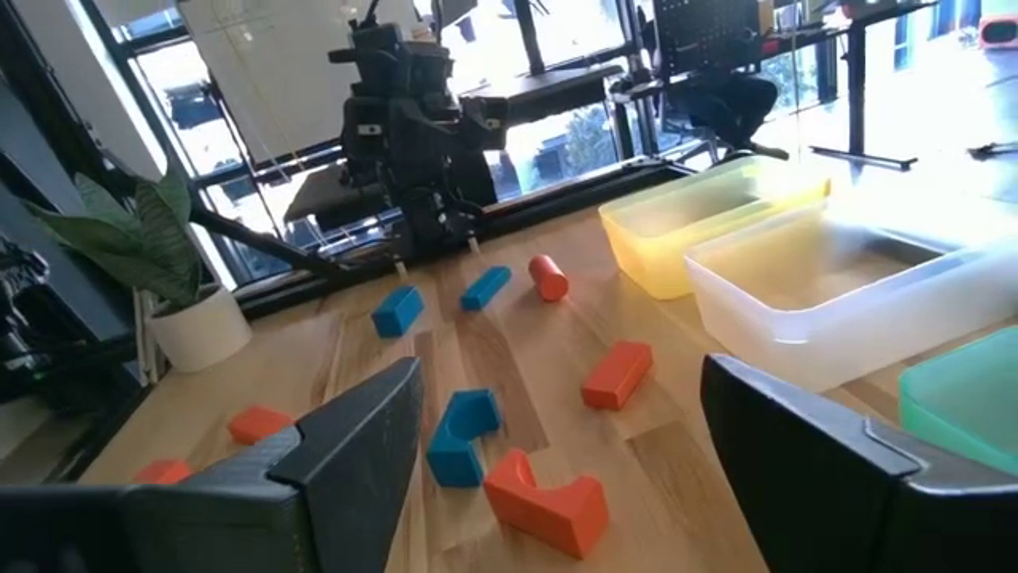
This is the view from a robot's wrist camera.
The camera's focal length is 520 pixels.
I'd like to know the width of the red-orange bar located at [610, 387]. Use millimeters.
32 millimeters

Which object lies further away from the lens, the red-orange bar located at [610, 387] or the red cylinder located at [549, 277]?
the red cylinder

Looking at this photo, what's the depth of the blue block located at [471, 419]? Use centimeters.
36.3 centimeters

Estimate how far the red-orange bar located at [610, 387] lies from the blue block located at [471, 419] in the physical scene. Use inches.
3.9 inches

